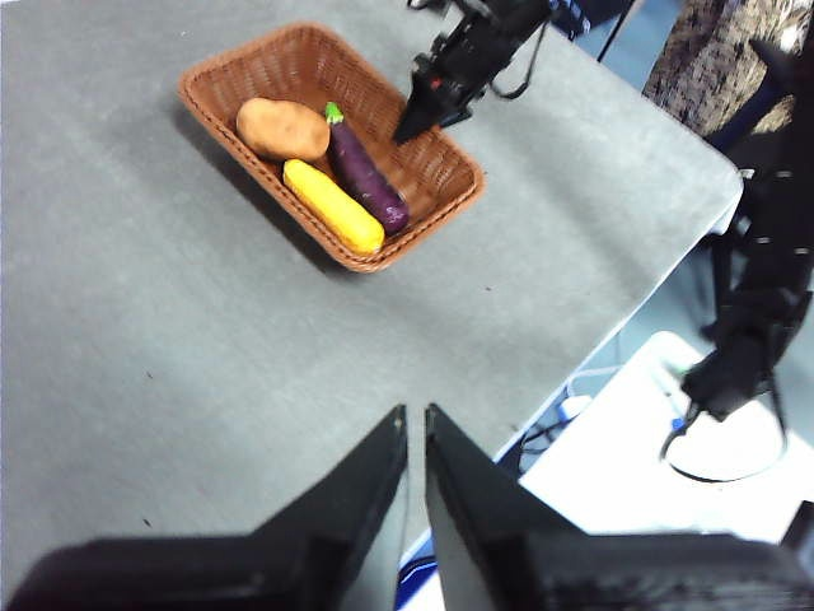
The purple eggplant located at x=366, y=175 and the orange-brown potato located at x=281, y=127 sit about 10.4 cm from each other.
The span of the orange-brown potato from edge to edge is 6.4 cm.
The maximum extent of the orange-brown potato is roughly 9.8 cm.
In this image, the depth of the purple eggplant is roughly 61.3 cm.
Measured from the camera, the orange-brown potato is 61.6 cm away.
